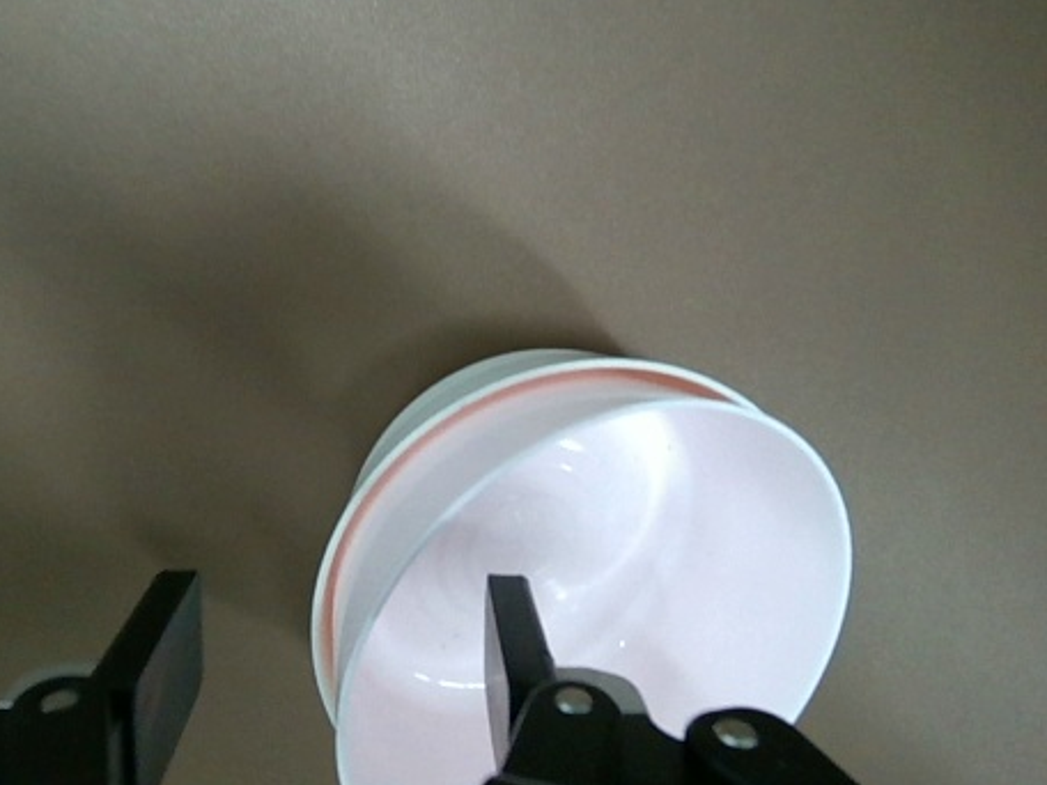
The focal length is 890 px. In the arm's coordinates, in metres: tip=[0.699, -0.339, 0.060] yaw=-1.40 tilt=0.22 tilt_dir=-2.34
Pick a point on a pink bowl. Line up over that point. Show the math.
Pink bowl: at (641, 572)
Going straight down, the gripper lands at: (337, 584)
Gap right in the picture ~ 0.079 m
Gap up in the picture ~ -0.029 m
Picture right, in the arm's axes = (cos(yaw), sin(yaw)) = (cos(-1.40), sin(-1.40)) = (0.170, -0.985)
Picture up, in the arm's axes = (-sin(yaw), cos(yaw)) = (0.985, 0.170)
Move = gap right * picture right + gap up * picture up = 0.079 * (0.170, -0.985) + (-0.029) * (0.985, 0.170) = (-0.015, -0.083) m
Target = tip + move = (0.699, -0.339) + (-0.015, -0.083) = (0.684, -0.422) m
Distance to move = sqrt((-0.015)**2 + (-0.083)**2) = 0.084 m
Already lined up (within 0.02 m)? 0.084 >= 0.02, so no
